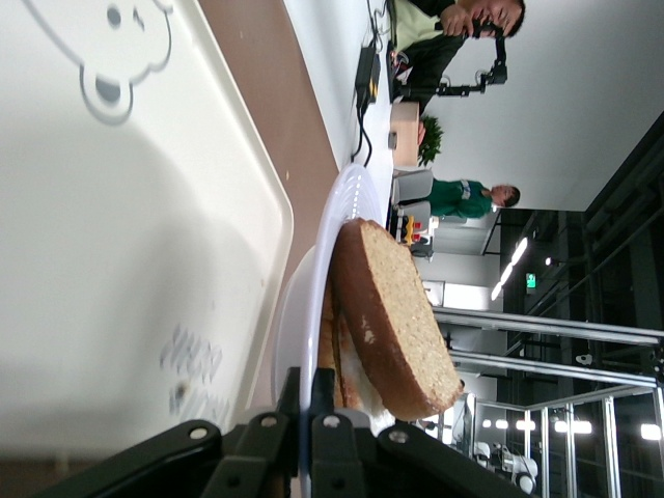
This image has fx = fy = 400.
<question>How far does the camera sit from the spot at x=231, y=125? I need it in centimeters. Round it.</question>
<answer>34</answer>
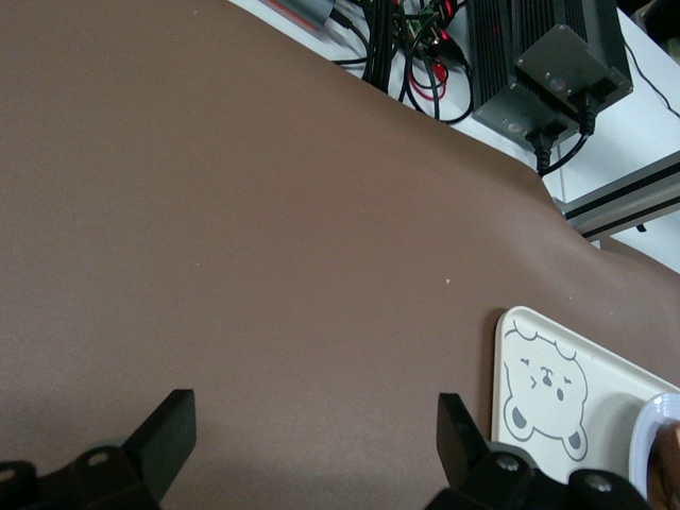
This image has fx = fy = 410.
<question>How far does the camera sit from the spot at x=171, y=74? I need it in centimeters. Round it.</question>
<answer>29</answer>
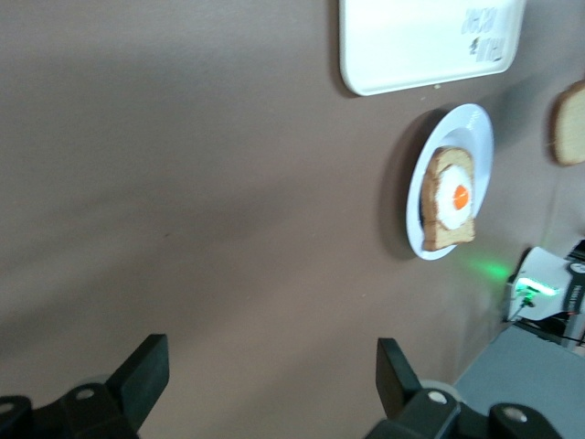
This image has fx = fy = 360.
<question>How far does the camera sit from the spot at x=258, y=257? I need it in centimeters. Round it.</question>
<answer>35</answer>
